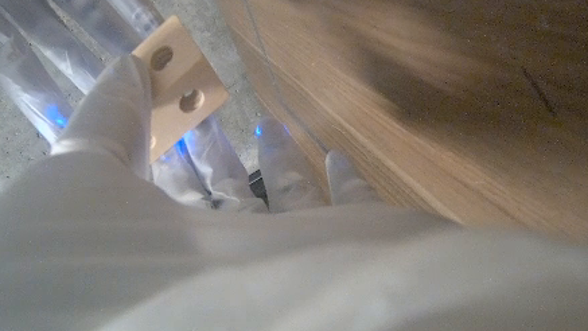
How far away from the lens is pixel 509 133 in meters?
0.16

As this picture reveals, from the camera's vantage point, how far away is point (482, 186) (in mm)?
190

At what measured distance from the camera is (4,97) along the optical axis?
499 mm

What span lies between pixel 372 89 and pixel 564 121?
12.5 cm

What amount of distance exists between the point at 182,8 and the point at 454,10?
579 mm

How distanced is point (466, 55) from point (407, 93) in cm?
5.3

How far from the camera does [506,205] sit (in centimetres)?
18.0

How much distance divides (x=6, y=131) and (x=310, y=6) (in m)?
0.66

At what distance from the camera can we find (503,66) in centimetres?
14.2

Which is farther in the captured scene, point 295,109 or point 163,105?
point 295,109

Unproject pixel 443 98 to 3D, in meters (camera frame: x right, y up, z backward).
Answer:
(0.078, 0.032, -0.183)

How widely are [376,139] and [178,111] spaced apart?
7.64 inches

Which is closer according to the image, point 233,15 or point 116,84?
point 116,84

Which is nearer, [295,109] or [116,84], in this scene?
[116,84]

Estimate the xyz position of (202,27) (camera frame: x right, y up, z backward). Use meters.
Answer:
(-0.197, 0.267, -0.628)

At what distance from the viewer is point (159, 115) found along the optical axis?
0.12 metres

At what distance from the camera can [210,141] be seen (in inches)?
5.93

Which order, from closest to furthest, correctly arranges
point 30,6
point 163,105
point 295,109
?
1. point 163,105
2. point 30,6
3. point 295,109

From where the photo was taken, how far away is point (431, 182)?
23.5 cm

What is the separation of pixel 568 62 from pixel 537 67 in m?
0.01

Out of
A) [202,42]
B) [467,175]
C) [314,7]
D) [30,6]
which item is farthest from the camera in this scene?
[202,42]

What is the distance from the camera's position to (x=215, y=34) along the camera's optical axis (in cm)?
64.8

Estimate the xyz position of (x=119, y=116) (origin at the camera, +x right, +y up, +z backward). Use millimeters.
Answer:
(-50, 13, -79)
